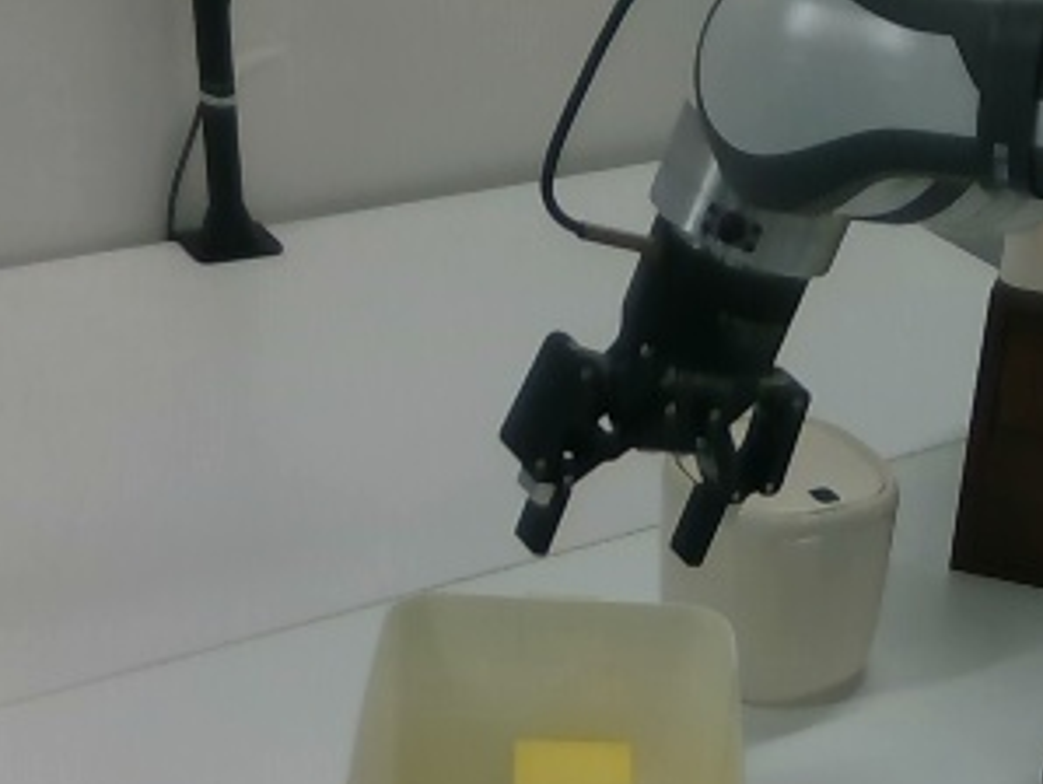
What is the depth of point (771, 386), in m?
1.015
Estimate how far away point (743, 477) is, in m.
1.038
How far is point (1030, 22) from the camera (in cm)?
71.7
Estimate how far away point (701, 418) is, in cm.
99.2
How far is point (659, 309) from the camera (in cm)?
94.1
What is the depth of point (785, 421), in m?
1.023
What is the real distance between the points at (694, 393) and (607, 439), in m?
0.048
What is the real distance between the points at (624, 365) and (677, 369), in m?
0.027
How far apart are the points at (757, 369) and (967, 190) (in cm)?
16.7
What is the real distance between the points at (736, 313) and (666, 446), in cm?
8.5
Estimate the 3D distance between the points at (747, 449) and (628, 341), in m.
0.112
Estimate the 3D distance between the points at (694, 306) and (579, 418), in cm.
8.4
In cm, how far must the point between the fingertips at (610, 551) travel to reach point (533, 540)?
5.0
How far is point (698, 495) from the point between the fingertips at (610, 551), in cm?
5.3
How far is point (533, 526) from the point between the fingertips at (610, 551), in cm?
5.4
